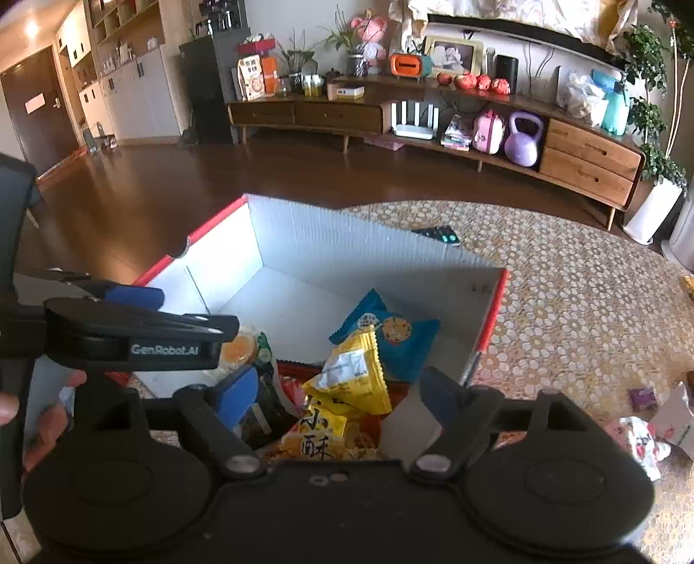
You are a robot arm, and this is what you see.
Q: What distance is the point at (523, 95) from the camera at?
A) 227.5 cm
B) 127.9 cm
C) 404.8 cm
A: B) 127.9 cm
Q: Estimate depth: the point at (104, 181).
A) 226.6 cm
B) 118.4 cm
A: A) 226.6 cm
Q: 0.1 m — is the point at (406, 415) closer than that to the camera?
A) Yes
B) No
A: B) No
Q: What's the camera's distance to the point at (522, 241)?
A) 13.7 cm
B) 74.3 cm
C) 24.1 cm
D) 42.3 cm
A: D) 42.3 cm
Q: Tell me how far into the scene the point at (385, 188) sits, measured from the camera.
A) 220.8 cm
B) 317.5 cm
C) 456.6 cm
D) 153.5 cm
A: D) 153.5 cm
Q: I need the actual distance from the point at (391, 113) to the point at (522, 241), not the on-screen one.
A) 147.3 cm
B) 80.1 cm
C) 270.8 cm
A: A) 147.3 cm
